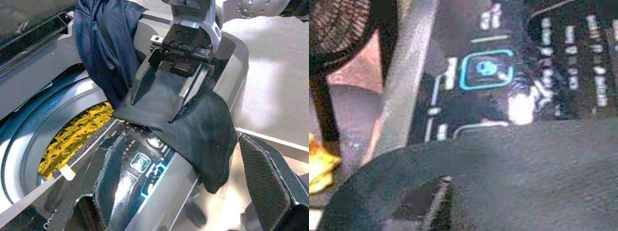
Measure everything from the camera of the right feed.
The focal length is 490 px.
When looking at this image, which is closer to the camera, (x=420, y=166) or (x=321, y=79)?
(x=420, y=166)

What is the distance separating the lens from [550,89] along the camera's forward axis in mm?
148

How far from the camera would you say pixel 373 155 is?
16.3 centimetres

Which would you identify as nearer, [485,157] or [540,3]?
[485,157]

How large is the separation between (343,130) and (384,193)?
2.843ft

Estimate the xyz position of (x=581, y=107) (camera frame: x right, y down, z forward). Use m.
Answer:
(0.034, -0.002, 0.140)

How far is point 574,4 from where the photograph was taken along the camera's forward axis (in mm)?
165

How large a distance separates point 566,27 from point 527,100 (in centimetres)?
3.1

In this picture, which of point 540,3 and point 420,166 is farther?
point 540,3

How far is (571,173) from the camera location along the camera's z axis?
0.382 feet

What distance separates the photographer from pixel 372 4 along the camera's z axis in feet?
1.727

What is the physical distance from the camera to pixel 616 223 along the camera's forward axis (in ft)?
0.348

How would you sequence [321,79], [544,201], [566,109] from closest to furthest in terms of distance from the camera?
[544,201]
[566,109]
[321,79]

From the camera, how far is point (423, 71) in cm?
17.1

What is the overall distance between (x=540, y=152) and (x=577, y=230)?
0.026 meters

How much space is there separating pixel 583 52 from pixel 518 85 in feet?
0.076

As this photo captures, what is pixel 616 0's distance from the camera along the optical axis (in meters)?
0.162

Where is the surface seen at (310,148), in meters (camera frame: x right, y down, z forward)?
(-0.291, 0.064, 0.964)

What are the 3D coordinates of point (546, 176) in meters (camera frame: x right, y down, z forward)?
(0.020, 0.015, 0.117)

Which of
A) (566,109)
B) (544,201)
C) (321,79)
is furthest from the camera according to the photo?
(321,79)

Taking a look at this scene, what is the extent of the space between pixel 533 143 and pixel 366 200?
47 millimetres

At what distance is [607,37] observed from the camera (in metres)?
0.152

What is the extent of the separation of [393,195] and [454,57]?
6.0 centimetres
